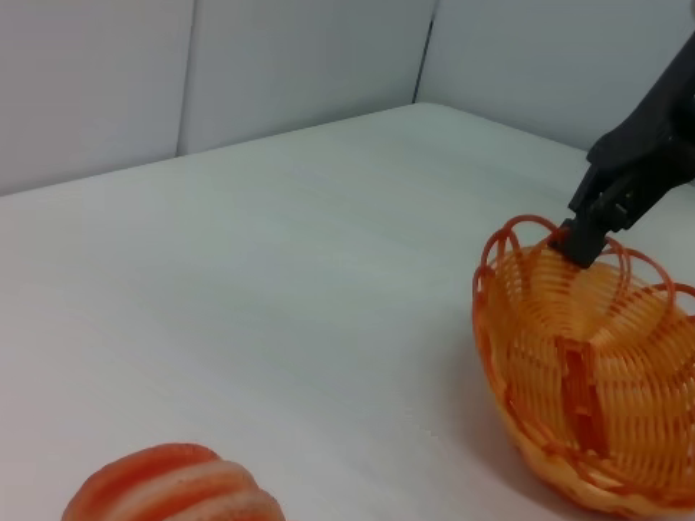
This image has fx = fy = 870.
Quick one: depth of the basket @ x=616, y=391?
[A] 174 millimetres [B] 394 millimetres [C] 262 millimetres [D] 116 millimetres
[B] 394 millimetres
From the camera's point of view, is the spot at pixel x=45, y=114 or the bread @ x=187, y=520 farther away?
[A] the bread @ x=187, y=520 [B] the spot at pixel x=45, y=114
[B] the spot at pixel x=45, y=114
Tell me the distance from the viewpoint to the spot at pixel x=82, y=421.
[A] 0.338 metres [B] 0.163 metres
[A] 0.338 metres
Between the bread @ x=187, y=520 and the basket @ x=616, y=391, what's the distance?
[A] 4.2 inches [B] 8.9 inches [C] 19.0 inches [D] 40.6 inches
[B] 8.9 inches
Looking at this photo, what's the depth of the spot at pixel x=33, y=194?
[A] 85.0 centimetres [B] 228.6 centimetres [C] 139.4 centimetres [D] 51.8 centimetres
[D] 51.8 centimetres
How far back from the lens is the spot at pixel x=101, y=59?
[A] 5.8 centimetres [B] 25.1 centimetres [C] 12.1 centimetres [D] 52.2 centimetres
[D] 52.2 centimetres
